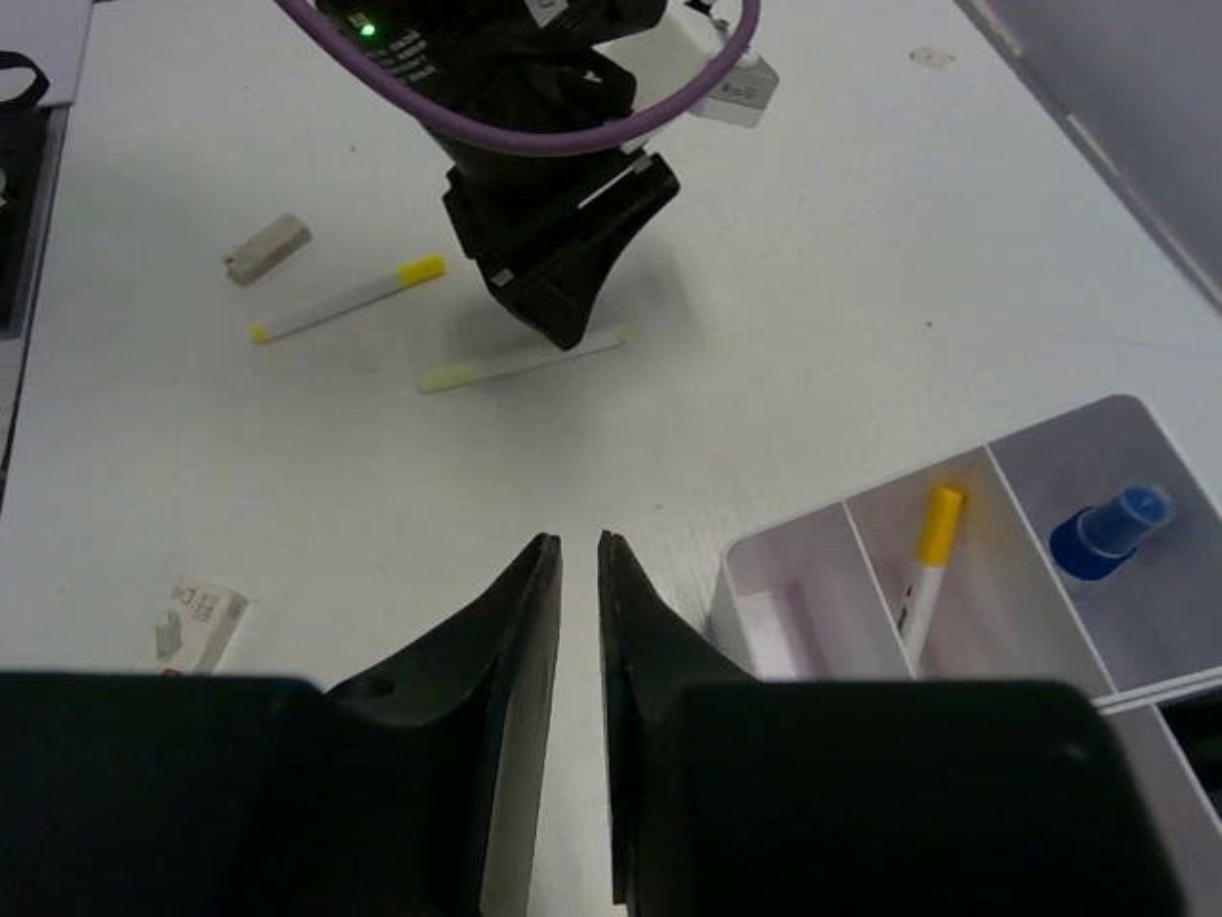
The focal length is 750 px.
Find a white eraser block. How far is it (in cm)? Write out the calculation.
Location: (188, 639)
Edge pixels: (159, 616), (222, 649)
Span in the image = √((222 - 159)² + (649 - 616)²) = 71 px
Physical span ≈ 3.3 cm
Distance = focal length × physical span / span in the image = 750 × 3.3 / 71 = 34.9 cm
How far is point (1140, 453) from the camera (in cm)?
25.5
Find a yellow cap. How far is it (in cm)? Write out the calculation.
Location: (948, 501)
Edge pixels: (930, 566), (950, 488)
Span in the image = √((950 - 930)² + (566 - 488)²) = 81 px
Physical span ≈ 3.2 cm
Distance = focal length × physical span / span in the image = 750 × 3.2 / 81 = 29.6 cm
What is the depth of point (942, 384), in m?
0.423
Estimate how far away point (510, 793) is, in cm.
8.5
